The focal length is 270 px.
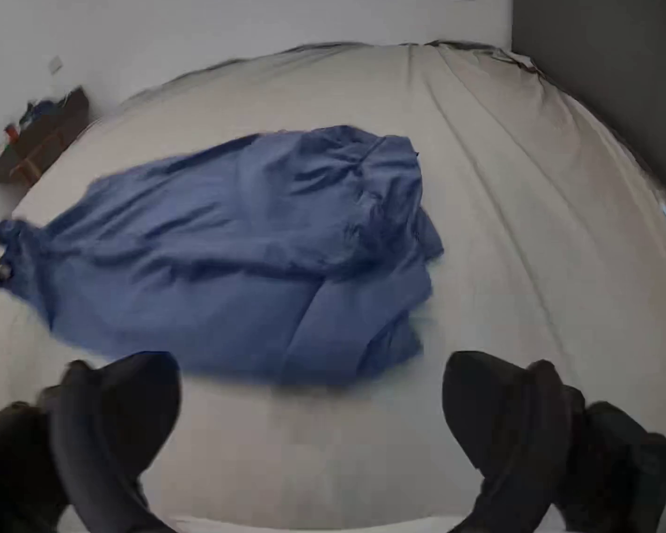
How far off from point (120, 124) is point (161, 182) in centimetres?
73.7

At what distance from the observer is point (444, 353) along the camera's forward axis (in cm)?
18.2

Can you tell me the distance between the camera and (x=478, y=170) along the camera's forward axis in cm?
29.7

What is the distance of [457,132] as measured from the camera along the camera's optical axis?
355 mm

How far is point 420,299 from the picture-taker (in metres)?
0.191

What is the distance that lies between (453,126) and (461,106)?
0.106m

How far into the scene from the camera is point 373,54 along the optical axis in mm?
736

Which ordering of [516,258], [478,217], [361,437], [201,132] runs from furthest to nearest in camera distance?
[201,132] → [478,217] → [516,258] → [361,437]

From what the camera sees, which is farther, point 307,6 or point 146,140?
point 307,6

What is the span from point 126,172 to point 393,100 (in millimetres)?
557

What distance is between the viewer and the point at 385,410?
0.163 meters

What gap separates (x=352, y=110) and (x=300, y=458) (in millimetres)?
503

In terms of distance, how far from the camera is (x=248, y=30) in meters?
0.748

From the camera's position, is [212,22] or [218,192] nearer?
[218,192]

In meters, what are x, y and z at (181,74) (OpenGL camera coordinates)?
(-0.710, 0.897, -0.896)

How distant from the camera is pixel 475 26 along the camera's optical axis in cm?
64.7

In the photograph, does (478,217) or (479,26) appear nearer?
(478,217)

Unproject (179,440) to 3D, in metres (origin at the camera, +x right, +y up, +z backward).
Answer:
(-0.113, -0.139, -0.155)

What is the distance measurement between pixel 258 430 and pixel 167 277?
16.5 cm

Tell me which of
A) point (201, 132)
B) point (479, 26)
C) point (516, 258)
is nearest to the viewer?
point (516, 258)

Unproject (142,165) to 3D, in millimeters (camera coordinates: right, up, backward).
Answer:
(-375, 192, -408)

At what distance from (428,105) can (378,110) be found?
0.103m

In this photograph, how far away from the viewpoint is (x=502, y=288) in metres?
0.205
